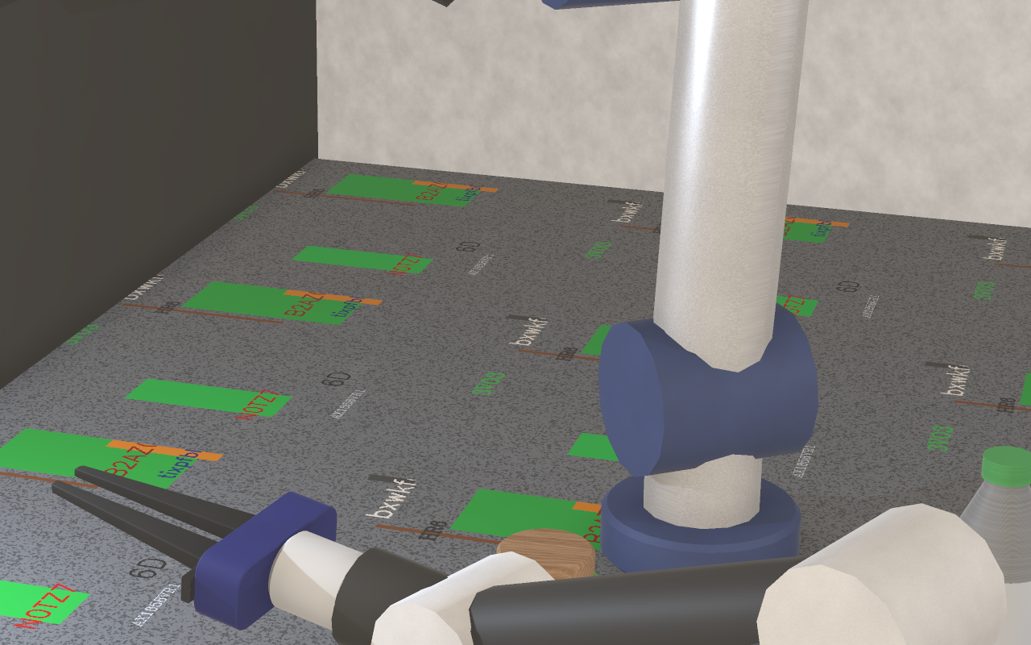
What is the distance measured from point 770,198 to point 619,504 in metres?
0.252

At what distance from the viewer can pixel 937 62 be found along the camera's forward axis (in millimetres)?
4004

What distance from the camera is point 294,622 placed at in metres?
1.489

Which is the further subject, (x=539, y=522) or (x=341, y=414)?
(x=341, y=414)

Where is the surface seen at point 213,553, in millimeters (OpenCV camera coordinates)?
(-160, 122, 1218)

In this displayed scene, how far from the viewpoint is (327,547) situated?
4.033 feet

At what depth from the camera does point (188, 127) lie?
7.093 feet

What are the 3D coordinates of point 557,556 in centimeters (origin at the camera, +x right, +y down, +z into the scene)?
(2.5, 13.7, 135.3)

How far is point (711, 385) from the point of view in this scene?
150.1 centimetres

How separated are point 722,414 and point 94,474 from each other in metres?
0.423

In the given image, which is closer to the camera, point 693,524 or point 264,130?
point 693,524

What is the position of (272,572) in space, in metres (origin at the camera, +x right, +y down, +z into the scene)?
(-0.129, 0.133, 1.227)

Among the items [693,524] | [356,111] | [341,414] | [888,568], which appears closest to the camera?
[888,568]

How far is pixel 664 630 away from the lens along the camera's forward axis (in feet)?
3.385

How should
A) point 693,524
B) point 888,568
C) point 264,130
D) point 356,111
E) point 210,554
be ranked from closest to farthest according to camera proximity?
1. point 888,568
2. point 210,554
3. point 693,524
4. point 264,130
5. point 356,111

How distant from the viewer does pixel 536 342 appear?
1.978 metres

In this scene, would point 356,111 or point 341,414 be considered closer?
point 341,414

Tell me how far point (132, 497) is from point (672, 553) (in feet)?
1.302

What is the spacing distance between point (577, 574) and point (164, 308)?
0.797 meters

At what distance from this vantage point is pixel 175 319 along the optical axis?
201.7 centimetres

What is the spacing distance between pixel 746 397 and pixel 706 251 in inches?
4.15

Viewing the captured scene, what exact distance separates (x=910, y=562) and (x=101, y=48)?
1200 millimetres

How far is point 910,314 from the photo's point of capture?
81.02 inches
